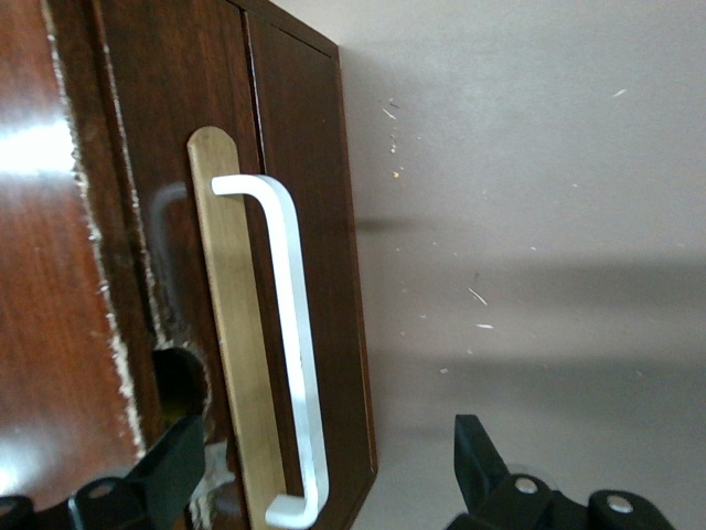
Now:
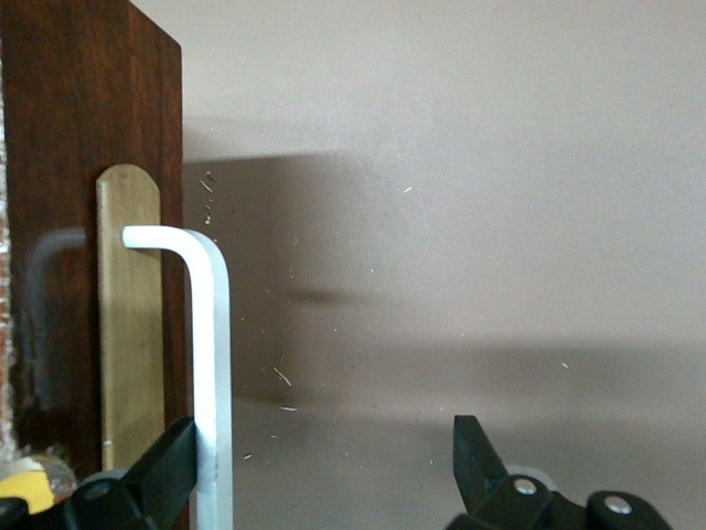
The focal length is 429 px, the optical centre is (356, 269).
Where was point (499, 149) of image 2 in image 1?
out of view
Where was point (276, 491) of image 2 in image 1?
[474, 401]
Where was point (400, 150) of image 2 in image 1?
[615, 46]
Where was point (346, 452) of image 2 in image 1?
[547, 364]
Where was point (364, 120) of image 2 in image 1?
[569, 17]
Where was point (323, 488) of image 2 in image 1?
[522, 398]
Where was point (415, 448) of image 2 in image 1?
[623, 360]
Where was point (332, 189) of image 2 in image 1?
[531, 101]
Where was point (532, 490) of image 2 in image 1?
on the gripper
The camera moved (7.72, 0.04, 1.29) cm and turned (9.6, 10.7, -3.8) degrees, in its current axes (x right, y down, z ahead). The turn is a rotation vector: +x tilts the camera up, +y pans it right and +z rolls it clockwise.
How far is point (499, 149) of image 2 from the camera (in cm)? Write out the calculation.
Match in image 1: out of view, so can't triangulate
Estimated depth ≈ 25.8 cm
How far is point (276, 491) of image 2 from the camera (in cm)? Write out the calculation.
Match in image 1: (474, 401)
Lens distortion: small
Without the rotation = (474, 401) rotated by (-9.6, -10.7, 3.8) degrees = (384, 484)
Parallax in x = 384 - 276 = 108 px
Pixels from centre = 384 - 356 = 28 px
Depth = (focal length × move right - pixels from centre × move ahead) / parallax = (429 × 7.72 - 28 × 1.29) / 108 = (3311.88 - 36.12) / 108 = 3275.76 / 108 = 30.3 cm
